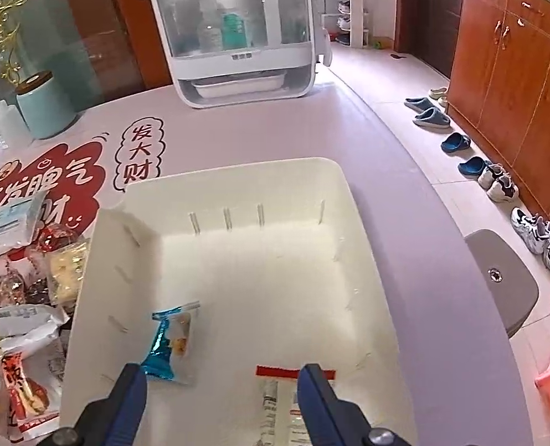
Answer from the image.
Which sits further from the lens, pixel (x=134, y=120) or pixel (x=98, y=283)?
pixel (x=134, y=120)
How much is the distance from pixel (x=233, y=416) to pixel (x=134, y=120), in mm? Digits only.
554
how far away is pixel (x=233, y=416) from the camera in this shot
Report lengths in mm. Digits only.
251
